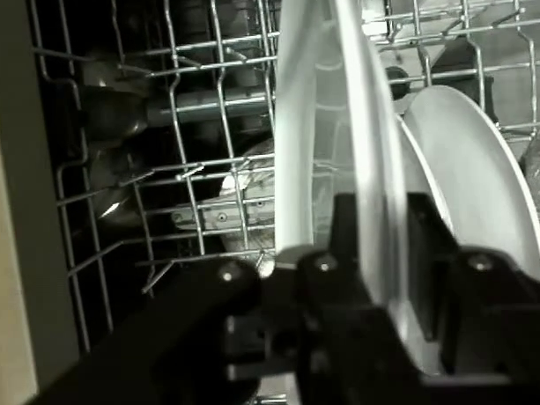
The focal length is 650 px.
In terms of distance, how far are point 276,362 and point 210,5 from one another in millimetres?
495

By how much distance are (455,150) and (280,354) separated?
1.081ft

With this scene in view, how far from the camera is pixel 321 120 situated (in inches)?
9.62

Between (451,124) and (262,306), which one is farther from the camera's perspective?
(451,124)

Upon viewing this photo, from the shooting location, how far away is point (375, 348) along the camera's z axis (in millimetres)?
96

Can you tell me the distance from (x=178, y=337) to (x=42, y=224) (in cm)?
19.5

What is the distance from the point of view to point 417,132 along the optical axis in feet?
1.537

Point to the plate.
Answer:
(332, 115)

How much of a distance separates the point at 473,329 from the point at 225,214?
0.485m

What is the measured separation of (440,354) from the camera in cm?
14.2

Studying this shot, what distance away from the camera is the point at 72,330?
11.67 inches

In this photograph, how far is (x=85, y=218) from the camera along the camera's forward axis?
0.539m

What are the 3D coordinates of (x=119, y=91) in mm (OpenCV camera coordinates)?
(-125, -93, 531)

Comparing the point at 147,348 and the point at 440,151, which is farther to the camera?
the point at 440,151

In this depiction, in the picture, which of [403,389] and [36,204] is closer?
[403,389]

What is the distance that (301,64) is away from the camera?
24.9 centimetres

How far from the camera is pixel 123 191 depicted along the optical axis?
573 mm

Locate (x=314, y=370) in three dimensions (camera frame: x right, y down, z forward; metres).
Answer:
(0.007, 0.028, 0.110)
